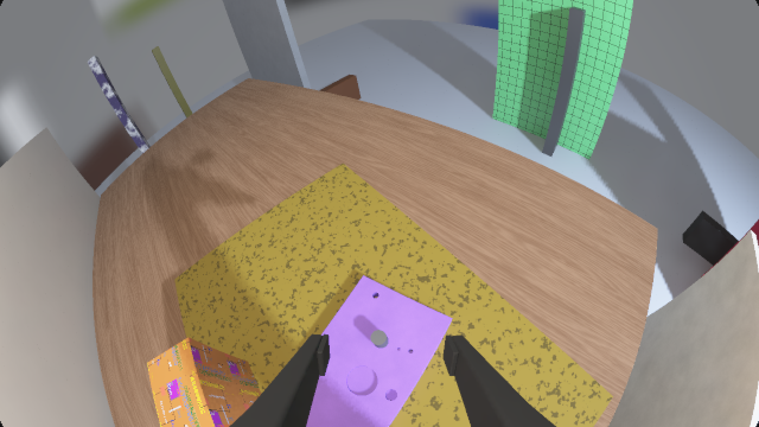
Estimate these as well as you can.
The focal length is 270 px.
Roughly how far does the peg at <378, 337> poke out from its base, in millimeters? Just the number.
20
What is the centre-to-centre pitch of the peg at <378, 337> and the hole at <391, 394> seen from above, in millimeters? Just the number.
68
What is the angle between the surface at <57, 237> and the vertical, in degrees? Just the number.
0
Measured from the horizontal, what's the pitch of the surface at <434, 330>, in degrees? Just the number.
0
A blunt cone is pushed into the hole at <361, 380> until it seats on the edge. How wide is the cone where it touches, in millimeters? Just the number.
37
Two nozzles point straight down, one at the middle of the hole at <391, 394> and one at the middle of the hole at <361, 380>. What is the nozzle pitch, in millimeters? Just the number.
38
